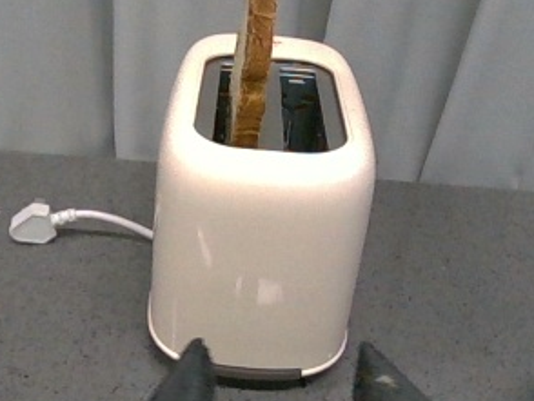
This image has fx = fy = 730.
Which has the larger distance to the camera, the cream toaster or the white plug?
white plug
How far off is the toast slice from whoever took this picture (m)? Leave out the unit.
0.392
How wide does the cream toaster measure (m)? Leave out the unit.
0.122
